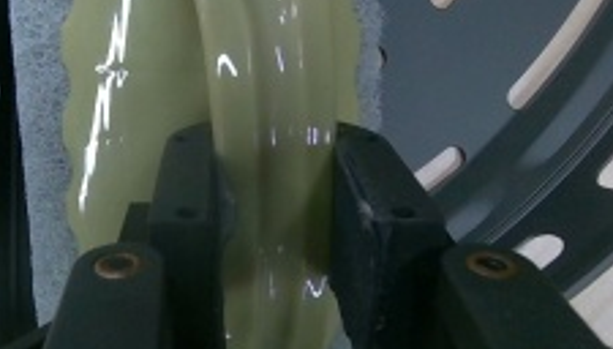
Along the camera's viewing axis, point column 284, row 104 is 9 cm out.
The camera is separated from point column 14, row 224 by 14 cm.
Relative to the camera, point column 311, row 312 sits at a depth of 10 cm.
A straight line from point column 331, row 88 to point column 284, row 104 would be 1 cm long.
